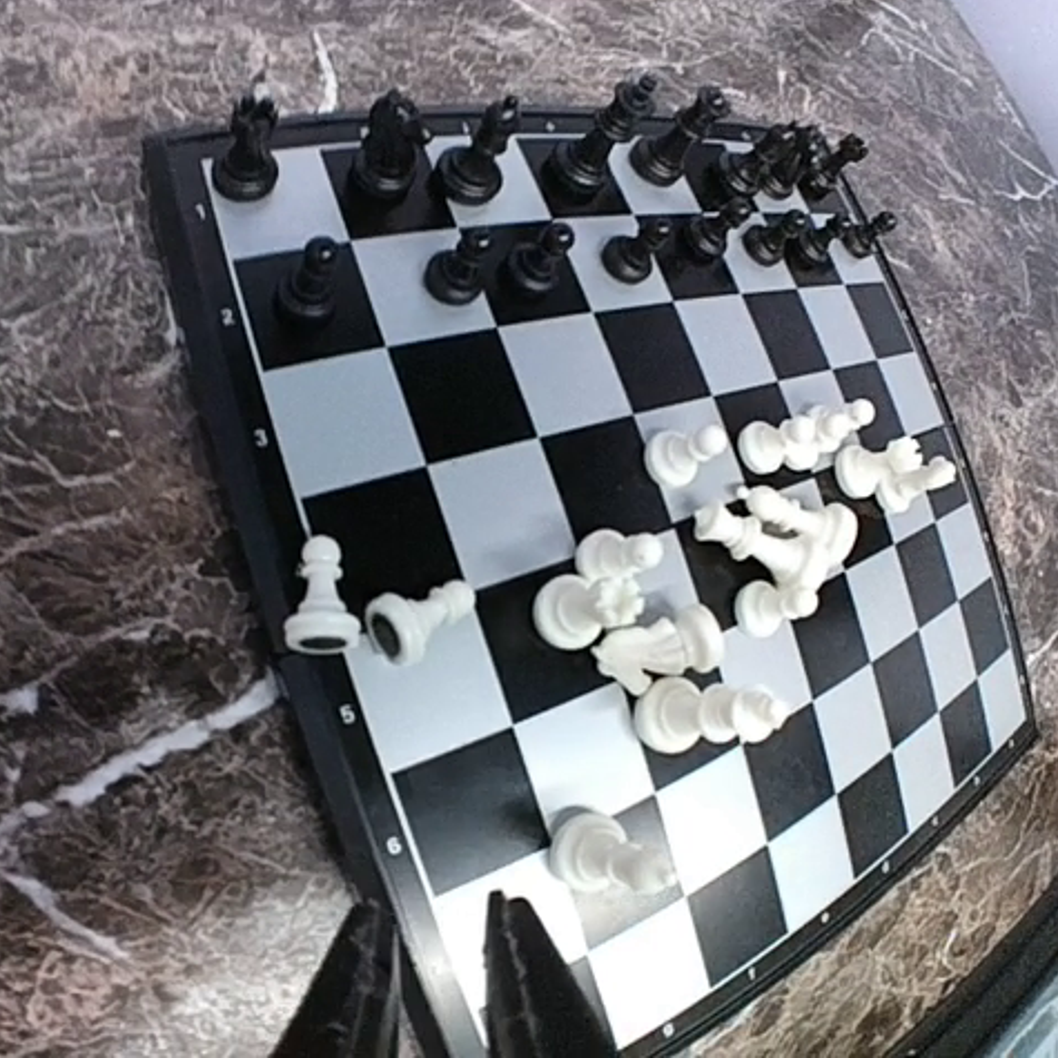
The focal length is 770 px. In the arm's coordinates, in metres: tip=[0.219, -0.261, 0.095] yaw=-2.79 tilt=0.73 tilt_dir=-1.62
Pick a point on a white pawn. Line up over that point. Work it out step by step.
White pawn: pixel (402, 624)
Spot straight below the gripper: (319, 837)
Offset right in the image ≈ 0.013 m
Offset up in the image ≈ 0.050 m
Image right, in the arm's axes = (cos(yaw), sin(yaw)) = (cos(-2.79), sin(-2.79)) = (-0.939, -0.344)
Image up, in the arm's axes = (-sin(yaw), cos(yaw)) = (0.344, -0.939)
Move = offset right × image right + offset up × image up = 0.013 × (-0.939, -0.344) + 0.050 × (0.344, -0.939) = (0.005, -0.051) m
Goal = tip + move = (0.219, -0.261) + (0.005, -0.051) = (0.224, -0.312) m
Distance to move = √(0.005² + (-0.051)²) = 0.051 m
Lined up already (within 0.02 m)? 0.051 ≥ 0.02, so no
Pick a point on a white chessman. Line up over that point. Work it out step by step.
White chessman: pixel (593, 856)
Spot straight below the gripper: (319, 837)
Offset right in the image ≈ 0.059 m
Offset up in the image ≈ -0.005 m
Image right, in the arm's axes = (cos(yaw), sin(yaw)) = (cos(-2.79), sin(-2.79)) = (-0.939, -0.344)
Image up, in the arm's axes = (-sin(yaw), cos(yaw)) = (0.344, -0.939)
Move = offset right × image right + offset up × image up = 0.059 × (-0.939, -0.344) + (-0.005) × (0.344, -0.939) = (-0.057, -0.016) m
Goal = tip + move = (0.219, -0.261) + (-0.057, -0.016) = (0.162, -0.277) m
Distance to move = √((-0.057)² + (-0.016)²) = 0.059 m
Lined up already (within 0.02 m)? 0.059 ≥ 0.02, so no
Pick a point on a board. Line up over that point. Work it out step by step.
Board: pixel (426, 433)
Spot straight below the gripper: (319, 837)
Offset right in the image ≈ 0.022 m
Offset up in the image ≈ 0.096 m
Image right, in the arm's axes = (cos(yaw), sin(yaw)) = (cos(-2.79), sin(-2.79)) = (-0.939, -0.344)
Image up, in the arm's axes = (-sin(yaw), cos(yaw)) = (0.344, -0.939)
Move = offset right × image right + offset up × image up = 0.022 × (-0.939, -0.344) + 0.096 × (0.344, -0.939) = (0.012, -0.098) m
Goal = tip + move = (0.219, -0.261) + (0.012, -0.098) = (0.231, -0.359) m
Distance to move = √(0.012² + (-0.098)²) = 0.099 m
Lined up already (within 0.02 m)? 0.099 ≥ 0.02, so no
